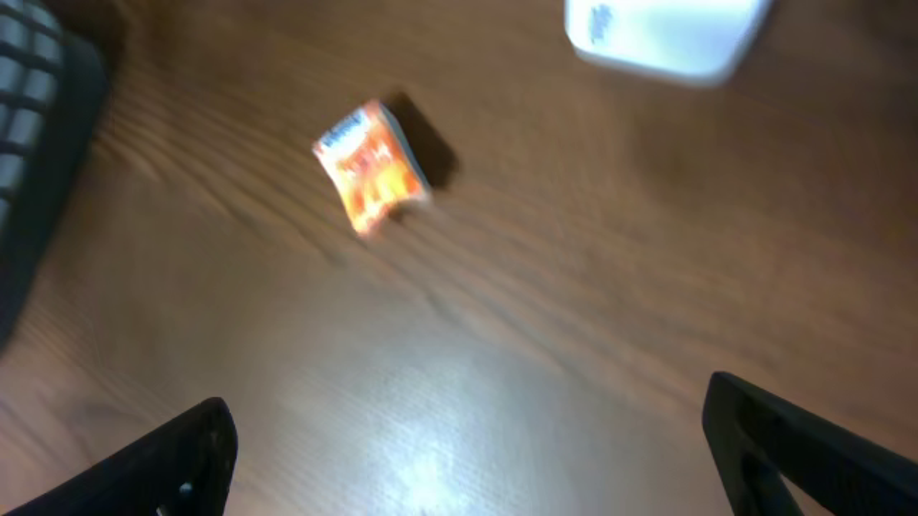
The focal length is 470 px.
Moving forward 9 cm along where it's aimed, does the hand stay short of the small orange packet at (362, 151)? yes
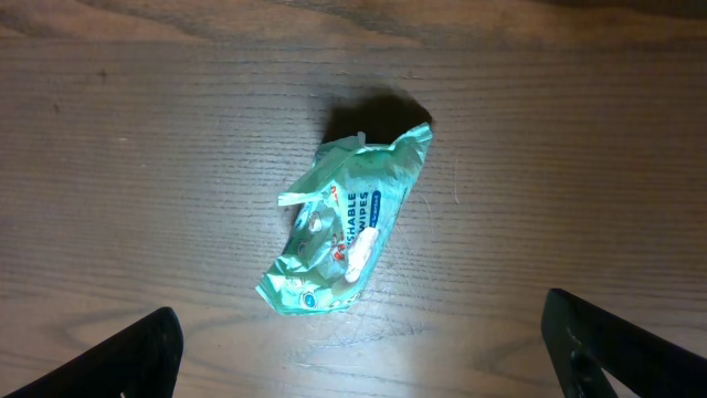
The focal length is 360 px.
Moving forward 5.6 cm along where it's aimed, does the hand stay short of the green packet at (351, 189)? yes
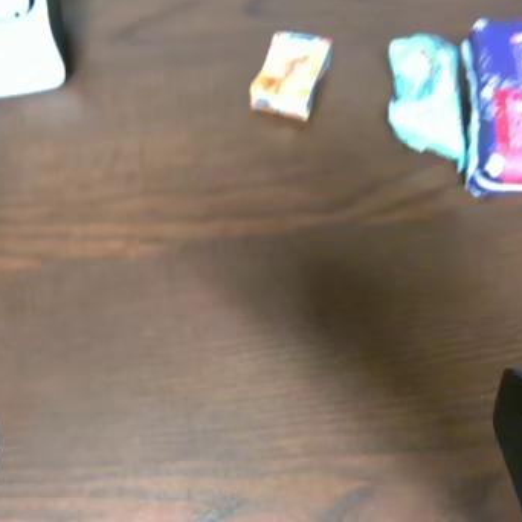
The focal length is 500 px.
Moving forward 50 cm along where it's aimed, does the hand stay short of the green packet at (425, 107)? no
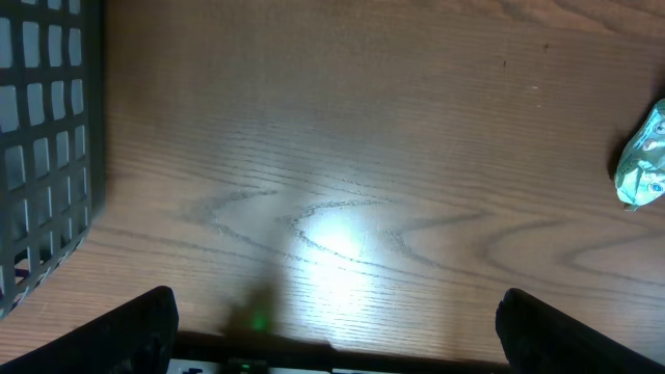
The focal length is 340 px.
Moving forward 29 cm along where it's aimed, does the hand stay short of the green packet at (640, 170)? no
